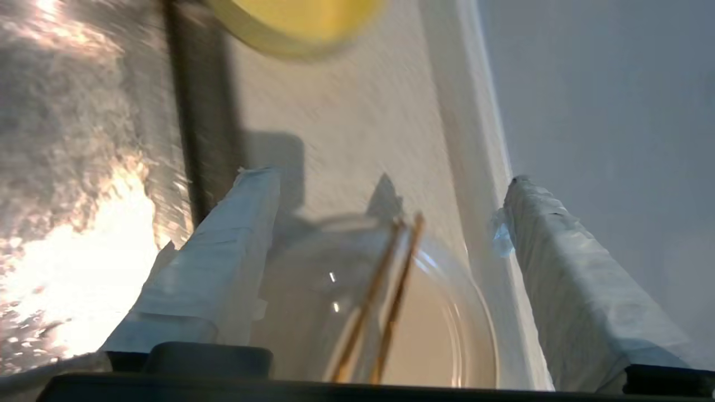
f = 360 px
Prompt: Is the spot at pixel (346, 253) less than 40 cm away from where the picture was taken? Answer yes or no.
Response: Yes.

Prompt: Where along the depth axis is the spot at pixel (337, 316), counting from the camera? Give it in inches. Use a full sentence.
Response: In this image, the depth of the spot at pixel (337, 316) is roughly 9.4 in.

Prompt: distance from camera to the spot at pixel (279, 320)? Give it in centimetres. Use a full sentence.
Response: The spot at pixel (279, 320) has a depth from the camera of 22.2 cm.

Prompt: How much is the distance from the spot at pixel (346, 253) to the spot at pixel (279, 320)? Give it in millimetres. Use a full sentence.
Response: The straight-line distance between the spot at pixel (346, 253) and the spot at pixel (279, 320) is 61 mm.

